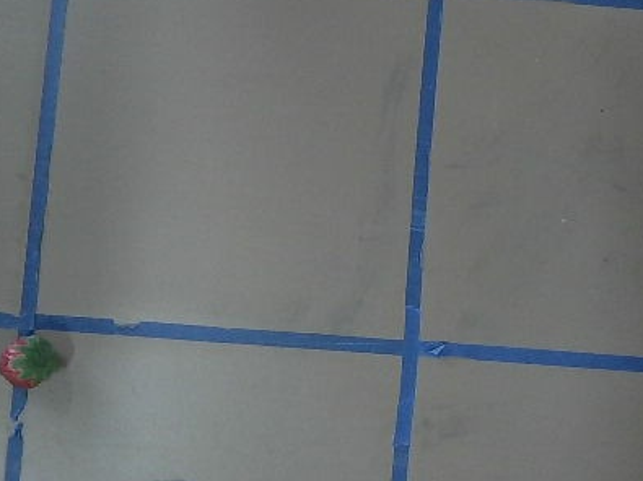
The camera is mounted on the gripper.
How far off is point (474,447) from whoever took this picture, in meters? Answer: Looks like 0.485 m.
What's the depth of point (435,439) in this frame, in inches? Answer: I'd estimate 19.1 in.
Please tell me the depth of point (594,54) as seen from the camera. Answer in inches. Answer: That's 19.2 in.
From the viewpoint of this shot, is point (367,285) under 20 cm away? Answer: no
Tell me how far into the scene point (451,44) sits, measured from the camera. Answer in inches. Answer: Point (451,44) sits about 19.2 in away.
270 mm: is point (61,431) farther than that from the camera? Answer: yes
